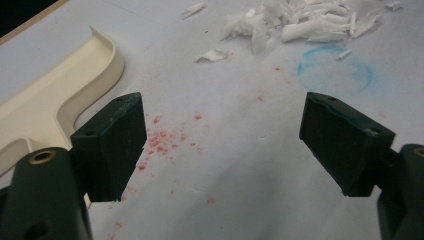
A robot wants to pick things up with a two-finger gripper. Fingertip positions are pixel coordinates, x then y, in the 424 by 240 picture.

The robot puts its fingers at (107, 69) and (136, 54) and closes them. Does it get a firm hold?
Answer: Yes

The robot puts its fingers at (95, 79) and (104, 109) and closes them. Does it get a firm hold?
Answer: Yes

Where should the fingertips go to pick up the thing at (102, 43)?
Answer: [[92, 71], [142, 42]]

